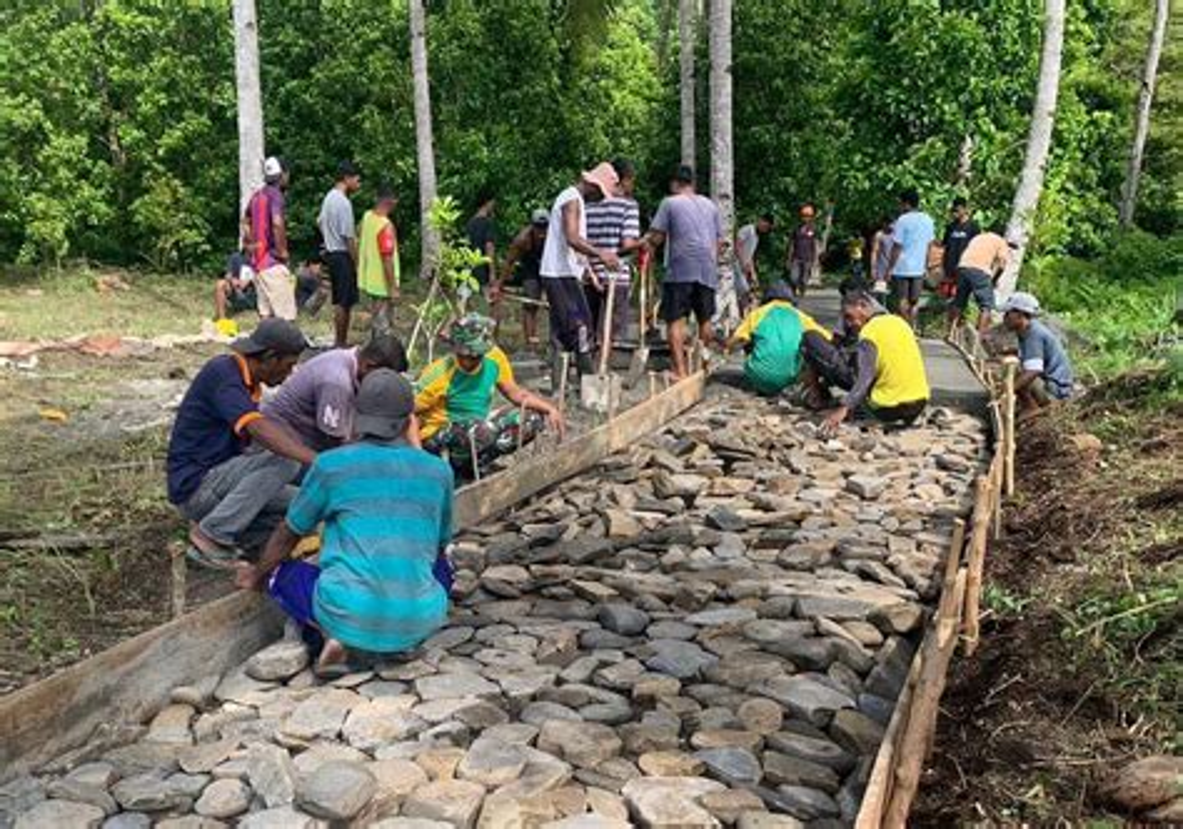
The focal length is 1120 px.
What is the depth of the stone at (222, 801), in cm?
309.9
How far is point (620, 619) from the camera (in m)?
4.50
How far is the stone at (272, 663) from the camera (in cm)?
391.4
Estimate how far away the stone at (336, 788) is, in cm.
300.4
